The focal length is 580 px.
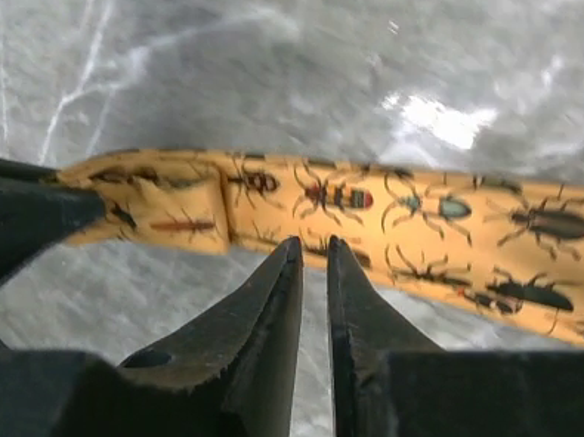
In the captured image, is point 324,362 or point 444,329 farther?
point 324,362

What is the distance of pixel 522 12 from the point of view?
0.159m

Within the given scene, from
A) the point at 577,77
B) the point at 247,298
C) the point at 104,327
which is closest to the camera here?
the point at 247,298

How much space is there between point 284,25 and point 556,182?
110mm

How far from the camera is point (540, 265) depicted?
6.74 inches

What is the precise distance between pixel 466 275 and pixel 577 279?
3.4cm

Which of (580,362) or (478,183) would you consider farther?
(478,183)

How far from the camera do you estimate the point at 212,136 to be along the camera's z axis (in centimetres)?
25.0

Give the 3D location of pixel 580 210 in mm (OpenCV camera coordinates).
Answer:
(82, -2, 160)

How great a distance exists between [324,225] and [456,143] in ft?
0.187

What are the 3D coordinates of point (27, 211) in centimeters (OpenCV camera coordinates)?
(-10.3, -0.3, 23.4)

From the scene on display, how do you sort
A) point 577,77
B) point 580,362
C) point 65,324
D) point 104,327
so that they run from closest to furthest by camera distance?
point 580,362
point 577,77
point 104,327
point 65,324

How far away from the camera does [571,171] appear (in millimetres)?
165

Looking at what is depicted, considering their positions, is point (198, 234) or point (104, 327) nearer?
point (198, 234)

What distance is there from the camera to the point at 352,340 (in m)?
0.083

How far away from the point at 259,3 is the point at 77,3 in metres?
0.111

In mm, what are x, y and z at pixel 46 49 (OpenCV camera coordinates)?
(-126, -87, 302)

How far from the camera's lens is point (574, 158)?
0.163 m

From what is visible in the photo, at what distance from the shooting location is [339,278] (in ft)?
0.381

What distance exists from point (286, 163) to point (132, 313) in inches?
6.08

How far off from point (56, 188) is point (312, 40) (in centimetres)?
12.1

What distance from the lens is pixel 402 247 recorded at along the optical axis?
19.6 centimetres

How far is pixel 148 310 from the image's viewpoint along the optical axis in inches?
12.50
